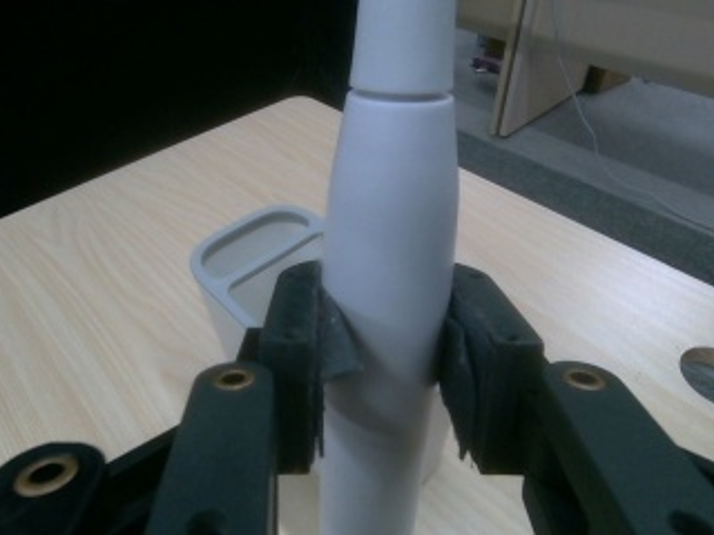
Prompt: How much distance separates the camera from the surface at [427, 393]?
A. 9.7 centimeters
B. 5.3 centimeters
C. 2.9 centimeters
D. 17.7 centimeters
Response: A. 9.7 centimeters

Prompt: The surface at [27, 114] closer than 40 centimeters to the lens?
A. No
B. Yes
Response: A. No

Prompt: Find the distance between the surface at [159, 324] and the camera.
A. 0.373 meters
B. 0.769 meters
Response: A. 0.373 meters

